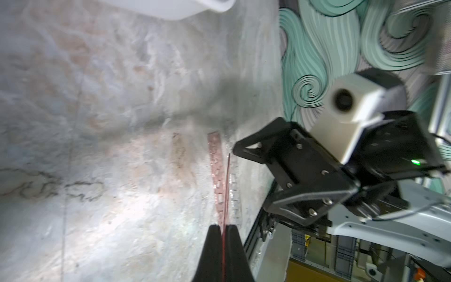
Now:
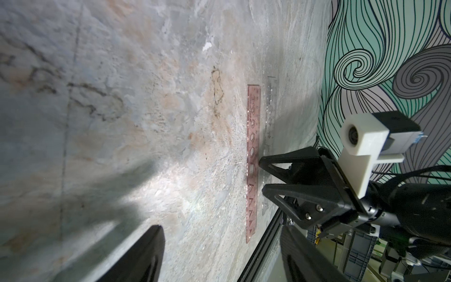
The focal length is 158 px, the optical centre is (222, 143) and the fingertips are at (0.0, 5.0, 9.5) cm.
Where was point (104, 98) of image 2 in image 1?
[90, 186]
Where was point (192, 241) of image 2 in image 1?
[168, 273]
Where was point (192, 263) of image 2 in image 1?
out of view
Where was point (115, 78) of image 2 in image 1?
[97, 170]
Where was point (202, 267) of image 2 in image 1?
out of view
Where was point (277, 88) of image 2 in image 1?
[235, 127]
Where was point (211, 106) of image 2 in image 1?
[174, 162]
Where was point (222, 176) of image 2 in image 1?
[191, 212]
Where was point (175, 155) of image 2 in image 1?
[147, 208]
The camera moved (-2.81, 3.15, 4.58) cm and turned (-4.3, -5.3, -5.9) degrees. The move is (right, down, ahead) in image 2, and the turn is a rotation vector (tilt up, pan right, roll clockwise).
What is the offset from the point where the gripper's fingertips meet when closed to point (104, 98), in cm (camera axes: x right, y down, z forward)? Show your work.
In image 1: (90, 186)
Lens distortion: small, but non-square pixels can throw off triangulation
Depth by eye: about 7.8 cm
Right of the camera = (x - centre x) * depth / focal length = (104 - 222) * 7.8 / 158 = -5.8 cm
Down from the camera = (y - centre y) * depth / focal length = (98 - 143) * 7.8 / 158 = -2.2 cm
Offset = (right, down, depth) - fingertips = (-5.8, -2.2, 7.8) - (0.0, 5.0, 9.5) = (-5.8, -7.2, -1.7) cm
Would closing now pinch that exact spot? no
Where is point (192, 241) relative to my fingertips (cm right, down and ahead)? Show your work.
In image 1: (168, 273)
Lens distortion: small
With the camera's turn undone = (168, 273) rotated by (4.3, 5.3, 5.9) degrees = (175, 246)
Disparity in x = 175 - 192 = -17 px
Pixels from centre = 175 - 222 = -47 px
Depth = (focal length * move right - pixels from centre * move ahead) / disparity = (158 * (-2.81) - (-47) * 4.58) / (-17) = (-443.98 - (-215.26)) / (-17) = -228.72 / (-17) = 13.5 cm
Right of the camera: about -2.6 cm
Down from the camera: about 7.8 cm
Offset = (right, down, depth) - fingertips = (-2.6, 7.8, 13.5) - (0.0, 5.0, 9.5) = (-2.6, 2.8, 4.0) cm
Would closing now pinch that exact spot? no
